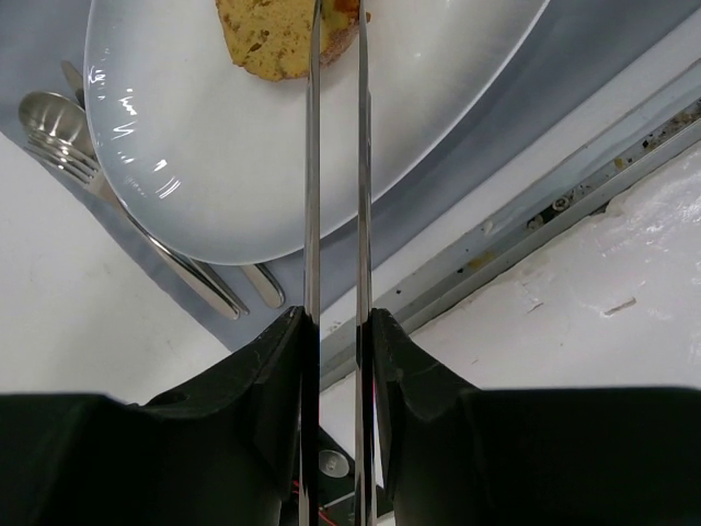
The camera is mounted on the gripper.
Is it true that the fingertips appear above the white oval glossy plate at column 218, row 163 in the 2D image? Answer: no
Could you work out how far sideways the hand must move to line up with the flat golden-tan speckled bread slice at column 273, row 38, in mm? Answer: 35 left
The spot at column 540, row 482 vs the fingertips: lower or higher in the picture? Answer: lower
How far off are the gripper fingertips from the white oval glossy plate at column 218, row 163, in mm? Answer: 173
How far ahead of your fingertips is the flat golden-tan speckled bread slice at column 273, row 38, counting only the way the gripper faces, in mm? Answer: 148
